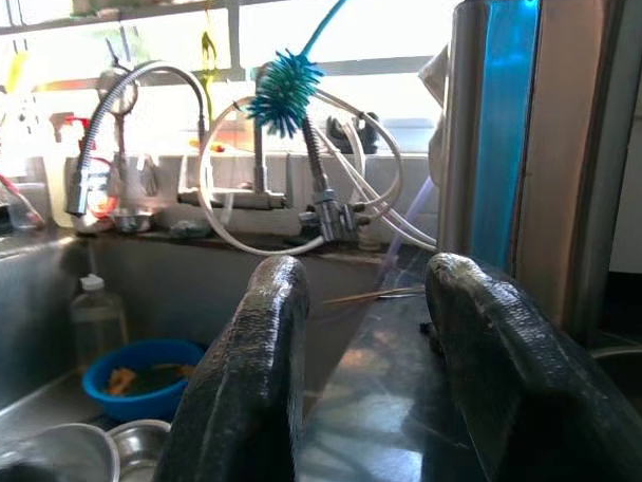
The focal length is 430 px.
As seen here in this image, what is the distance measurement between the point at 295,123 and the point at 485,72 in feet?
0.70

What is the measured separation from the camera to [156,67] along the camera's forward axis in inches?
21.80

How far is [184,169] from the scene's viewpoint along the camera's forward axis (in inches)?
26.06

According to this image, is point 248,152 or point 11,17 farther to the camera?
point 11,17

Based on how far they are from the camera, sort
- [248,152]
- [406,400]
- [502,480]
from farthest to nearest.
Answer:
[248,152], [406,400], [502,480]

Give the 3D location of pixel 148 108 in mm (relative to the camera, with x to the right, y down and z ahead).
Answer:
(-290, -222, 703)

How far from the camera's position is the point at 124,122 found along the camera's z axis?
698 mm

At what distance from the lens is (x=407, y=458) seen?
0.20 metres

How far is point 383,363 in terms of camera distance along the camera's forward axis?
0.932ft

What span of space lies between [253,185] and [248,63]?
19.2 cm

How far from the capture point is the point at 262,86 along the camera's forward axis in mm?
424

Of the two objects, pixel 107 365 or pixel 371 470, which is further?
pixel 107 365

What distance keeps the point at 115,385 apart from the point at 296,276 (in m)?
0.63

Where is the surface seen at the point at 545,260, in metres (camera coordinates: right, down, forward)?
(0.142, 0.012, 0.265)

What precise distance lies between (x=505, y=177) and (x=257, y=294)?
23.1cm

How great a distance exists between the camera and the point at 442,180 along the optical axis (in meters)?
0.30

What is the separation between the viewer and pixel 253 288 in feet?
0.26

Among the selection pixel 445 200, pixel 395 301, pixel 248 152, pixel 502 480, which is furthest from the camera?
pixel 248 152

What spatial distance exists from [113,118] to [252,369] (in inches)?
30.25

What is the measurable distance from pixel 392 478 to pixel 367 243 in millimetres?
406

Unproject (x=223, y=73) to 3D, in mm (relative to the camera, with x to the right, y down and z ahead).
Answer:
(-153, -261, 656)

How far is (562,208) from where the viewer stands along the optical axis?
25.5cm

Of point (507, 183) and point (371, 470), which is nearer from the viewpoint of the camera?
point (371, 470)
